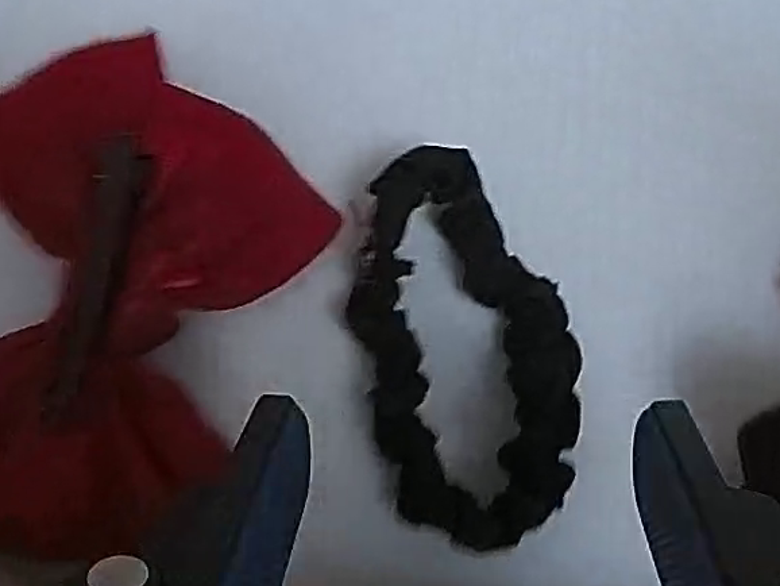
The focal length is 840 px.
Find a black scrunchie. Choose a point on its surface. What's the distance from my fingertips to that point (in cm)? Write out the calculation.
Where the fingertips would meet: at (465, 443), depth ≈ 13.1 cm
Black scrunchie: at (436, 178), depth ≈ 17.1 cm
Forward = object depth - fingertip depth = 17.1 - 13.1 = 4.0 cm
Right of the fingertips ≈ -0.6 cm
Down from the fingertips ≈ -4.4 cm
Total distance = √(forward² + right² + down²) = √(4.0² + (-0.6)² + (-4.4)²) = 6.0 cm
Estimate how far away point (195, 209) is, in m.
0.15
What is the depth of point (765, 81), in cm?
22.1
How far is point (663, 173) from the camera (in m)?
0.20
